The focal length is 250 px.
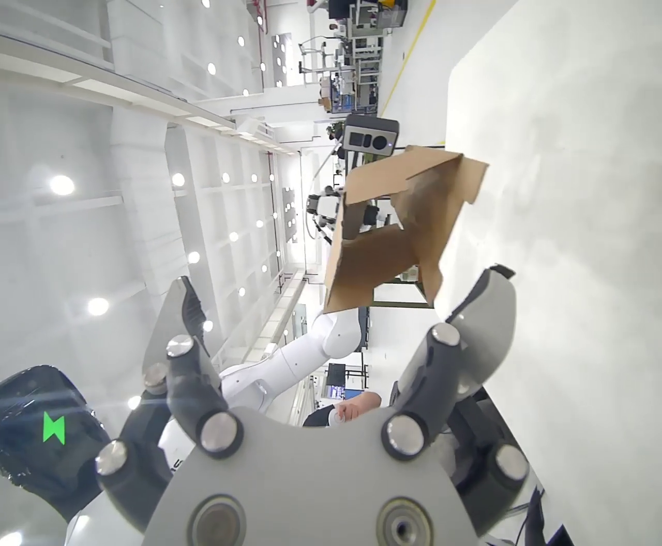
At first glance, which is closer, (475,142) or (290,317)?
(475,142)

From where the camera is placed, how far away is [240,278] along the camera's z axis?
19.011 feet

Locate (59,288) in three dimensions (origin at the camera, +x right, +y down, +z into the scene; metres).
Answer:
(-3.614, 0.439, 3.141)

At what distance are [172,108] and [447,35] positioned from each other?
4.063 metres

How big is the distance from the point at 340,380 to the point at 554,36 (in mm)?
6273

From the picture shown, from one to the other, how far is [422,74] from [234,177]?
4609mm

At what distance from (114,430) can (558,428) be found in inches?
209.73

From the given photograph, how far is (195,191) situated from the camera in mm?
4650

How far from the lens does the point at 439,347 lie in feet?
0.255

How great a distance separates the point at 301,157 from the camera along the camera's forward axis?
647.2 cm

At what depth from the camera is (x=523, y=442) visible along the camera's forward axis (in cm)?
31.0

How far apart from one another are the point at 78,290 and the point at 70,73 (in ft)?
9.245

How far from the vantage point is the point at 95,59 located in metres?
3.151

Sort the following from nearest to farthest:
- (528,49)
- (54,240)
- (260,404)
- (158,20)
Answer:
(528,49), (260,404), (54,240), (158,20)

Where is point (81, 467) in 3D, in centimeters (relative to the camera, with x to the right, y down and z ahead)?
(-40.1, 35.2, 35.2)

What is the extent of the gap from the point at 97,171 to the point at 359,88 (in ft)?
14.423

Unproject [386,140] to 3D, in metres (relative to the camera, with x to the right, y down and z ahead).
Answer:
(0.075, -0.140, 0.293)

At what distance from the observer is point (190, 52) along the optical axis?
4.286m

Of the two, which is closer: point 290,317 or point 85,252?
point 85,252

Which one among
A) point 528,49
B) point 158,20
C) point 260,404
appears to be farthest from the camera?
point 158,20

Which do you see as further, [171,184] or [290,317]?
[290,317]

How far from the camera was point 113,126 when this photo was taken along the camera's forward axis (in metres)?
3.654

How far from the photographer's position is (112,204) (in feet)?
12.333
